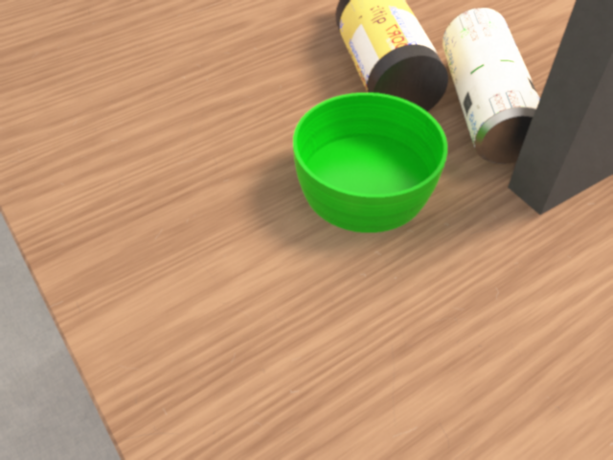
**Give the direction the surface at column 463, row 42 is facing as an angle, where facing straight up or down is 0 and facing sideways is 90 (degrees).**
49

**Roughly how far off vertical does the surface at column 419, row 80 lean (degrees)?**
0

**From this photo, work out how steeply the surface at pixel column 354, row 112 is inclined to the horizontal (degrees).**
84

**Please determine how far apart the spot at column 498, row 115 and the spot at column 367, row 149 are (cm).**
10

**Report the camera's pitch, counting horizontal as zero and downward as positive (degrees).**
50

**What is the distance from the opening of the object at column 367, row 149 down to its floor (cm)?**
4

